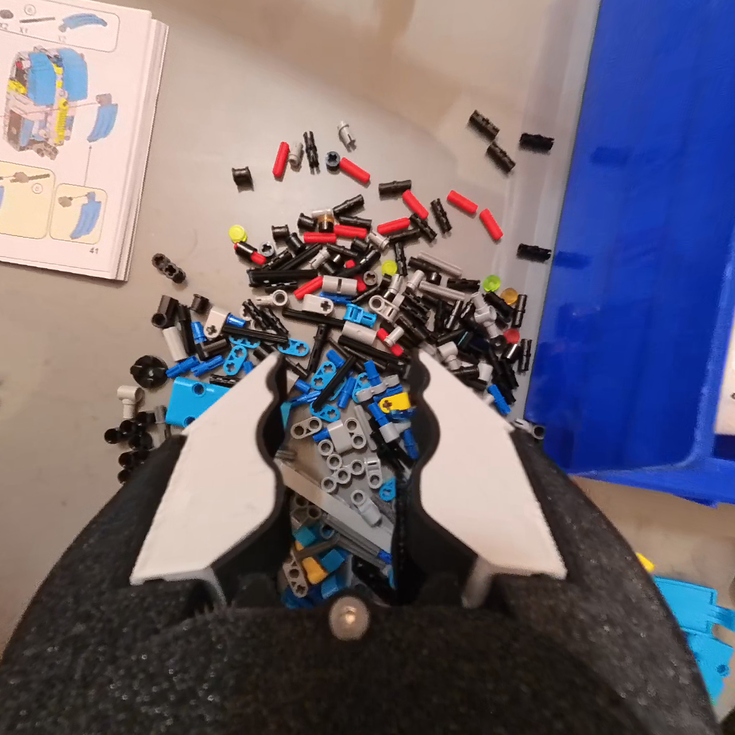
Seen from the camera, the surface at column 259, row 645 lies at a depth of 1.8 in.
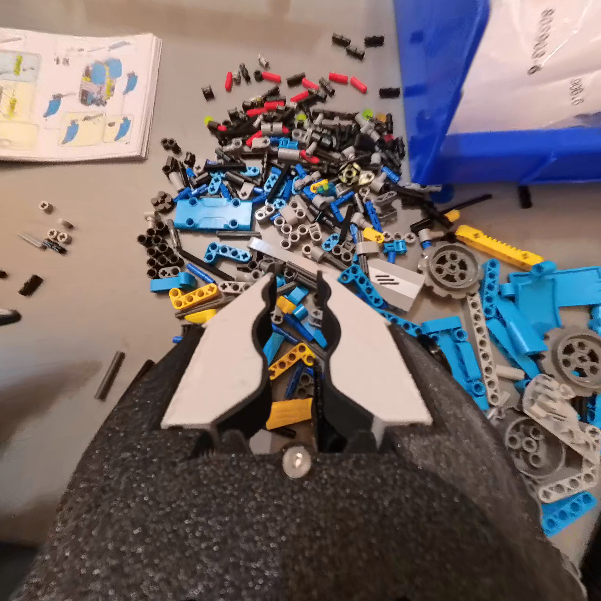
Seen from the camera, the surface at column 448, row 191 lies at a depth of 7.2 in.
